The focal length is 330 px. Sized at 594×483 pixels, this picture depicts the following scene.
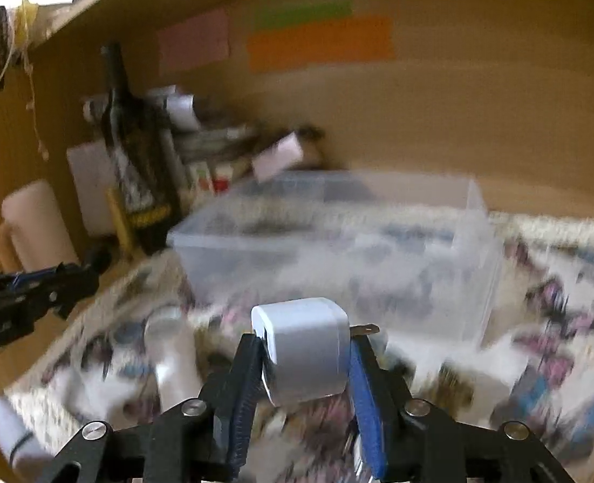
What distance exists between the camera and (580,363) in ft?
0.51

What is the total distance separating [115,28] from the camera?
39.7 cm

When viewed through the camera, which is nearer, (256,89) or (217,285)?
(217,285)

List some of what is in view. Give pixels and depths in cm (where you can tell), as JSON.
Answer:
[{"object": "clear plastic box", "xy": [338, 241]}, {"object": "white plug adapter", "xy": [305, 348], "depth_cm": 10.8}]

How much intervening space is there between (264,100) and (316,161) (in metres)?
0.12

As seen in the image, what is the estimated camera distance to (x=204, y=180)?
40.9 centimetres

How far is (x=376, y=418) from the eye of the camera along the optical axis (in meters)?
0.07

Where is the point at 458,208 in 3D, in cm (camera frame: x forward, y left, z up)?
(33.6, -17.7, 3.8)

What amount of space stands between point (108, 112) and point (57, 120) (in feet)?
0.44

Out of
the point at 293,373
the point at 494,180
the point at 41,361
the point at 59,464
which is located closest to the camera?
the point at 59,464

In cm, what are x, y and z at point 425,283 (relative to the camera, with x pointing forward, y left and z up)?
(19.2, -7.9, -2.5)

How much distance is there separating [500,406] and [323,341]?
0.440ft

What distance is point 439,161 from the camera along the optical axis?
1.283ft

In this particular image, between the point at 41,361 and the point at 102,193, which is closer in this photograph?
the point at 41,361

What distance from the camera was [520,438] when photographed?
57 millimetres

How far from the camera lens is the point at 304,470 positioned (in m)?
0.14

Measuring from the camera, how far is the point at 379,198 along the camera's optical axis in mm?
356

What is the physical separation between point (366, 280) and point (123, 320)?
8.68 inches
